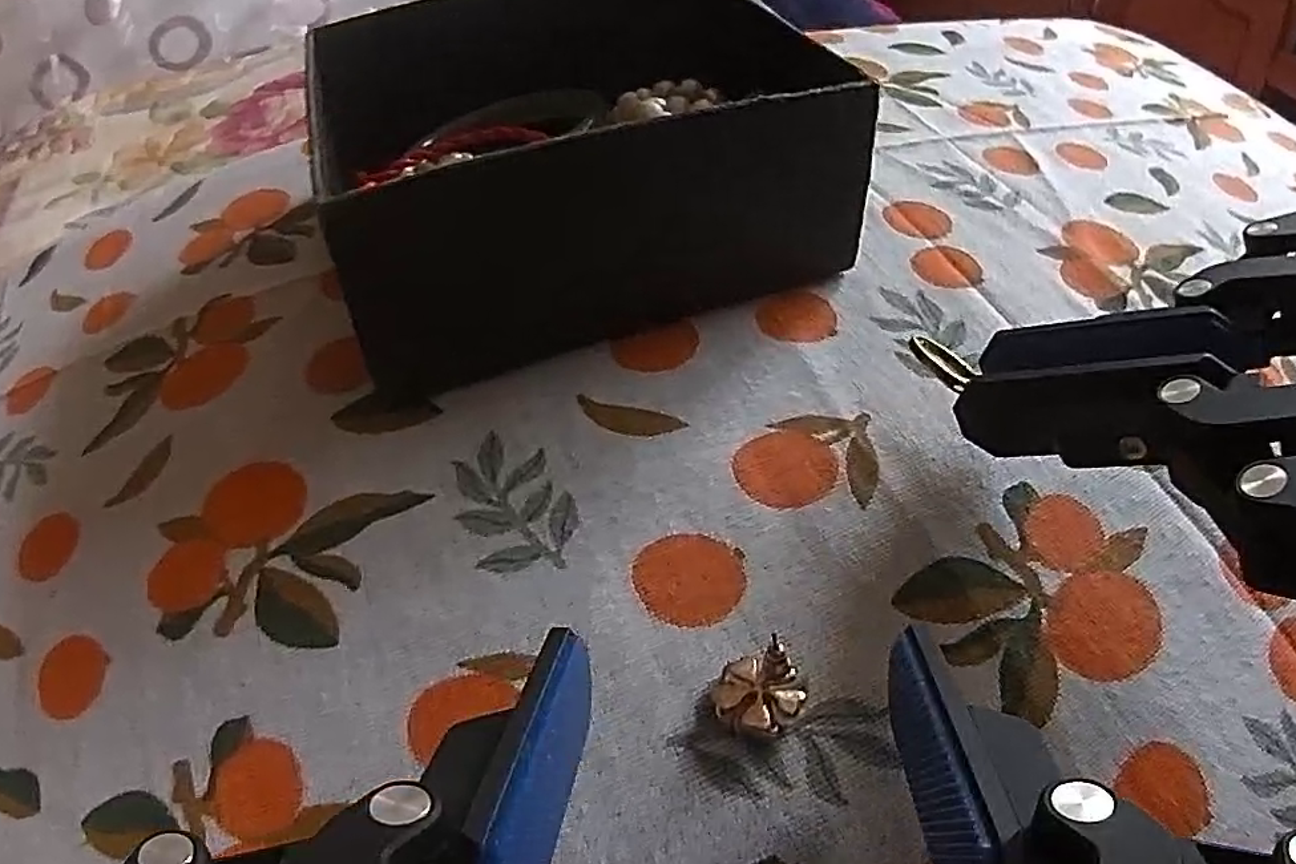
Prompt: For the sentence 'the gold flower earring is ___ than the black box near (598, 231)', which word would give a correct statement, smaller or bigger?
Response: smaller

Prompt: Is this statement false or true: the black box near (598, 231) is larger than the gold flower earring in real life?
Response: true

